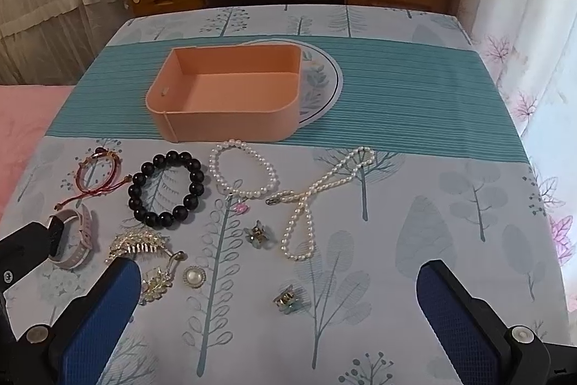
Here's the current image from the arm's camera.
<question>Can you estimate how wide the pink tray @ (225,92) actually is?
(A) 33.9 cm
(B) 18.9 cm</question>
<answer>(B) 18.9 cm</answer>
